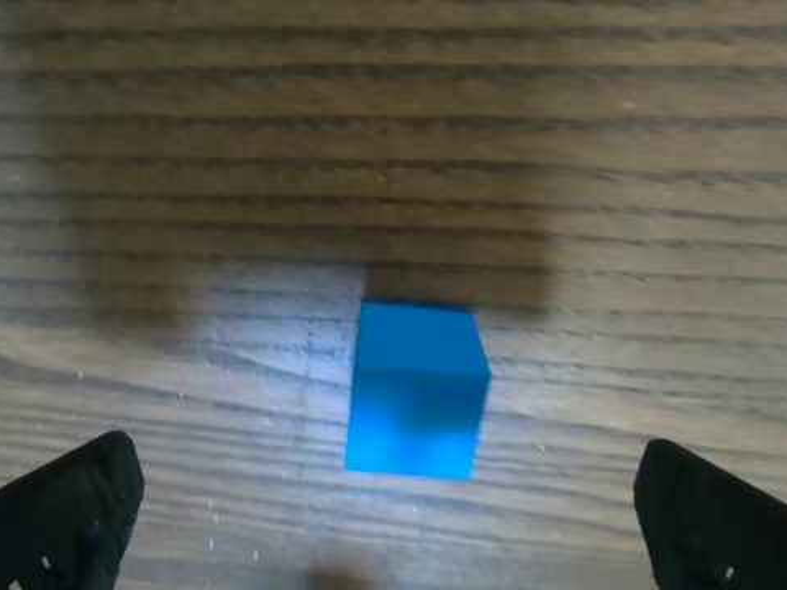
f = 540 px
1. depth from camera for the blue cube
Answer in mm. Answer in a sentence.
From the viewpoint of this photo, the blue cube is 100 mm away.
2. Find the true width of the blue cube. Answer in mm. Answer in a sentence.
In reality, the blue cube is 26 mm wide.
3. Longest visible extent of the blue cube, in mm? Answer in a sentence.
Taking its longest dimension, the blue cube measures about 36 mm.
